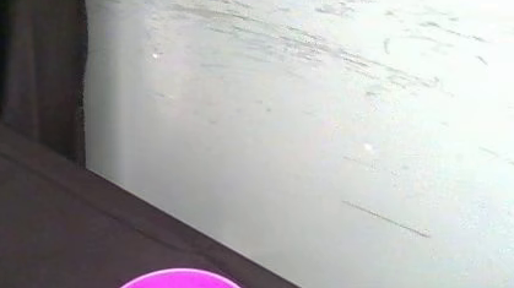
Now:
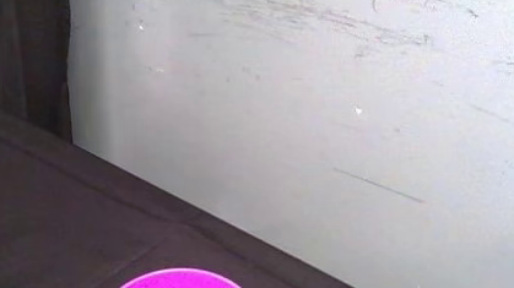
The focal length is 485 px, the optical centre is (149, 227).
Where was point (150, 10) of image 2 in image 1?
[164, 39]
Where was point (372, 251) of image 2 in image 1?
[378, 283]
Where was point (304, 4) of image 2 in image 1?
[318, 42]
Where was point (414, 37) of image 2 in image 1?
[424, 79]
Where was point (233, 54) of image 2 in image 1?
[246, 86]
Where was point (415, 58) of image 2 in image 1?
[425, 99]
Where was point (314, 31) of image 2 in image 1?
[326, 68]
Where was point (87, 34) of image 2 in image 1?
[101, 59]
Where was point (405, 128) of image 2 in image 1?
[414, 165]
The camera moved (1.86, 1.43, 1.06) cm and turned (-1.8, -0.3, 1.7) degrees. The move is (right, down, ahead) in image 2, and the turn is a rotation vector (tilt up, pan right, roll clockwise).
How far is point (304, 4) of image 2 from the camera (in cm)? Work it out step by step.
Same point in image 1: (318, 42)
Lens distortion: small
With the camera's turn undone = (318, 42) rotated by (1.8, 0.3, -1.7) degrees = (317, 19)
Shift in y = 19 − 4 = 15 px
Pixels from centre = 19 − 227 = -208 px
Depth = (focal length × move down − pixels from centre × move ahead) / shift = (485 × 1.43 − (-208) × 1.06) / 15 = (693.55 − (-220.48)) / 15 = 914.03 / 15 = 60.9 cm
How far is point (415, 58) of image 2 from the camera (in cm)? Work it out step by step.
Same point in image 1: (425, 99)
Lens distortion: small
With the camera's turn undone = (425, 99) rotated by (1.8, 0.3, -1.7) degrees = (427, 74)
Shift in y = 74 − 58 = 16 px
Pixels from centre = 74 − 227 = -153 px
Depth = (focal length × move down − pixels from centre × move ahead) / shift = (485 × 1.43 − (-153) × 1.06) / 16 = (693.55 − (-162.18)) / 16 = 855.73 / 16 = 53.5 cm
